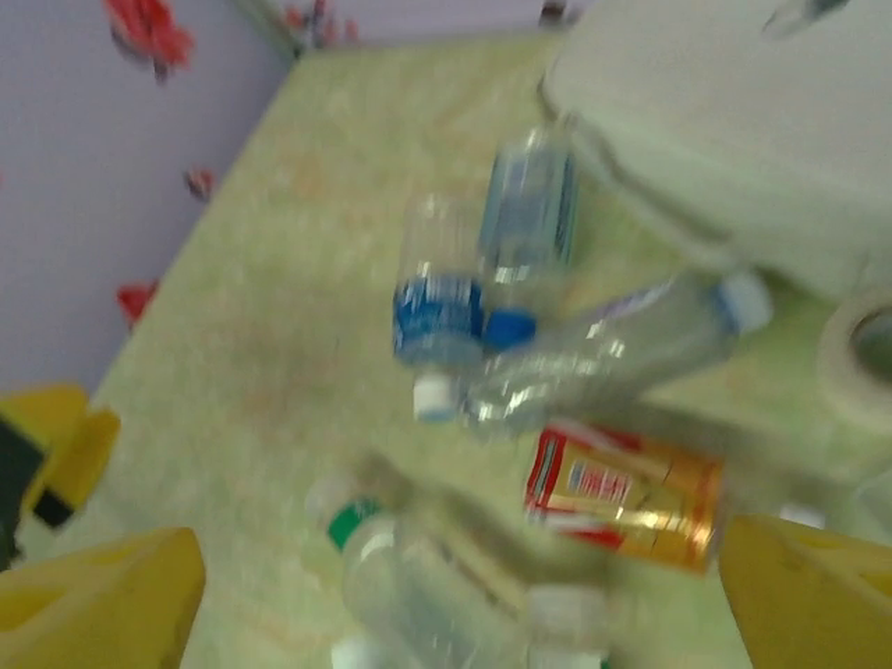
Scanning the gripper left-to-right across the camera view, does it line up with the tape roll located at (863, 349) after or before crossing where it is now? After
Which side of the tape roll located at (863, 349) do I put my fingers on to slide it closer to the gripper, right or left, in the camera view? Right
